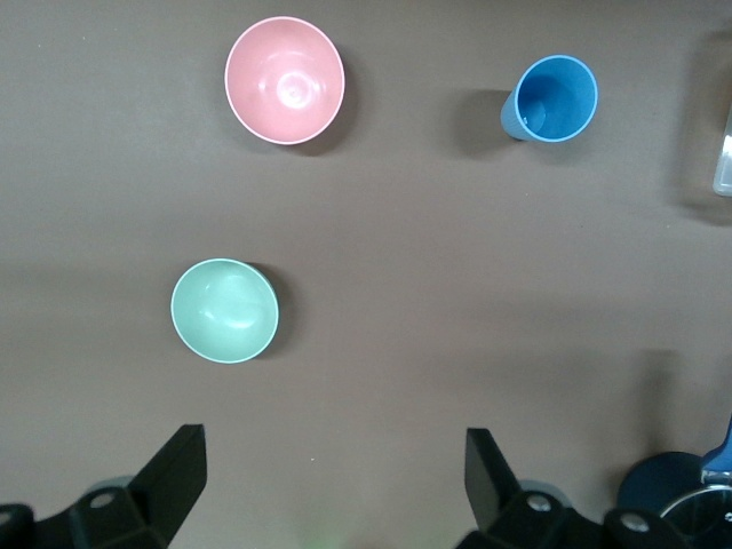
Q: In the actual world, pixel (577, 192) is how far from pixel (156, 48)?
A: 555 millimeters
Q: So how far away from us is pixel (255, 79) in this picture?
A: 523 millimeters
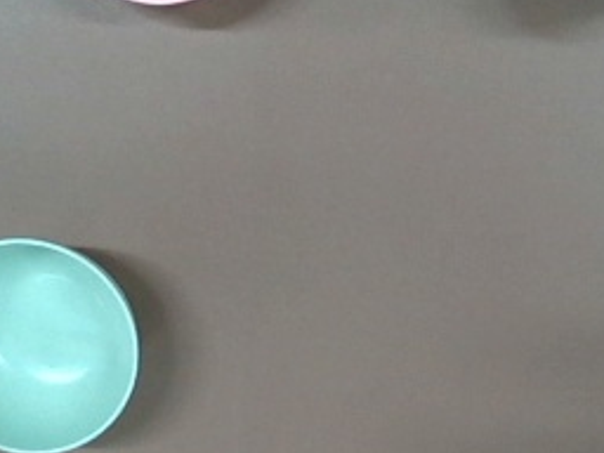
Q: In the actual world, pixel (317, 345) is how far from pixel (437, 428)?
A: 97 millimeters
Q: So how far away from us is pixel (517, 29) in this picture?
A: 561 millimeters
